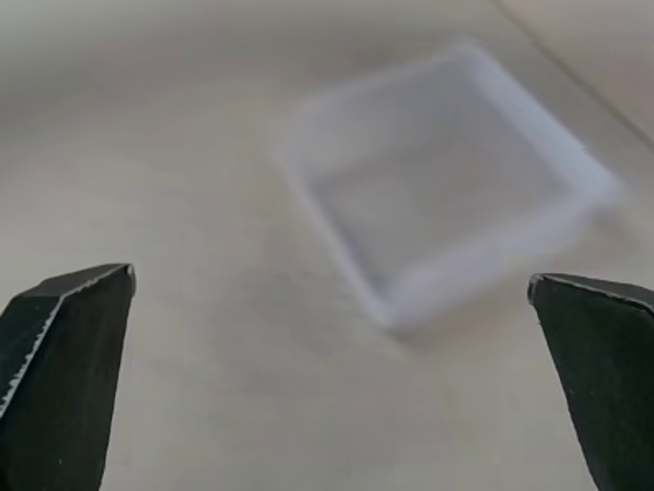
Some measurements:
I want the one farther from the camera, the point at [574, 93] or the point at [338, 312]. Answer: My answer is the point at [574, 93].
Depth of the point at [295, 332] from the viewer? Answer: About 10.7 inches.
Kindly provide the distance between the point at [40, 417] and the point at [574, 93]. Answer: Around 13.6 inches, point to point.
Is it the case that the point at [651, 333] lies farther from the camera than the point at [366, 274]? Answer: No.
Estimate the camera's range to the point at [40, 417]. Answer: It's roughly 2.5 inches from the lens.
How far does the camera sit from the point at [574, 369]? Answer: 3.7 inches.
